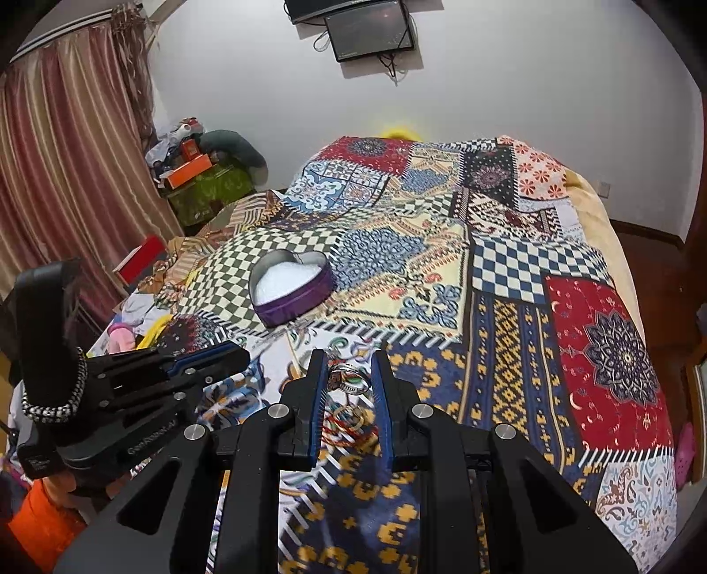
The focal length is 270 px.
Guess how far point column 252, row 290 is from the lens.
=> 0.30 metres
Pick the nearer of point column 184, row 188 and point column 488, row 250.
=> point column 488, row 250
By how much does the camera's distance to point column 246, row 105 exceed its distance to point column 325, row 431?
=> 1.19 metres
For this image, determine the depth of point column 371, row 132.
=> 1.30 metres
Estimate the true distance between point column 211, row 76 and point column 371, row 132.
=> 1.18 metres
